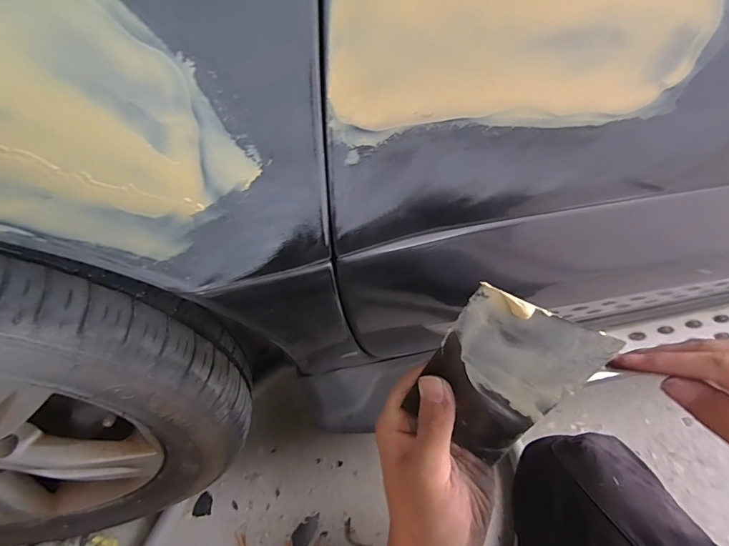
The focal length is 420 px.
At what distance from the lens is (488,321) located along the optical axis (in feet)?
0.737

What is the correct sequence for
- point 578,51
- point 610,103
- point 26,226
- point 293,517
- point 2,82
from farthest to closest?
point 293,517, point 610,103, point 578,51, point 26,226, point 2,82

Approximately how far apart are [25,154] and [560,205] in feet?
1.220

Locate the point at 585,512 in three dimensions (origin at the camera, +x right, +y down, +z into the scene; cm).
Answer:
(24.4, 26.8, 48.5)

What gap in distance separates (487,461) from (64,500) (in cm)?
66.9

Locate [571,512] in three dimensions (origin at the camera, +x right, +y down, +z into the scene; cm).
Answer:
(23.3, 27.3, 49.4)

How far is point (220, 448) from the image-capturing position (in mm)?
530

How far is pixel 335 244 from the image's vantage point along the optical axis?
0.312 m

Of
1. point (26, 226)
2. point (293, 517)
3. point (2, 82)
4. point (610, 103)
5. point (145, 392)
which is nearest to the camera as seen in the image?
point (2, 82)

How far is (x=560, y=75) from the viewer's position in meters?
0.257

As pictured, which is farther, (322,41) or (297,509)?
(297,509)

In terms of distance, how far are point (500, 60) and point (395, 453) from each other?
0.243m

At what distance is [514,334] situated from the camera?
0.740 feet

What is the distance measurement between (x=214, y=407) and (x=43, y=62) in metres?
0.384

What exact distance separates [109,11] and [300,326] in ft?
0.891

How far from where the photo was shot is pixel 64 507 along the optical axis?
0.614 metres

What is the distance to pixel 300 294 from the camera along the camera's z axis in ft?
1.124

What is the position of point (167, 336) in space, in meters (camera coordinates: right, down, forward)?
(-0.194, 0.062, 0.397)

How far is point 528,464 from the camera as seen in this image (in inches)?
21.52

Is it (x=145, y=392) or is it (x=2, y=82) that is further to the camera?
(x=145, y=392)

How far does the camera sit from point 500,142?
28.8 centimetres

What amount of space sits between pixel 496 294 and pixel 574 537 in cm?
42.1

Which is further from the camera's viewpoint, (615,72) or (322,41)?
(615,72)
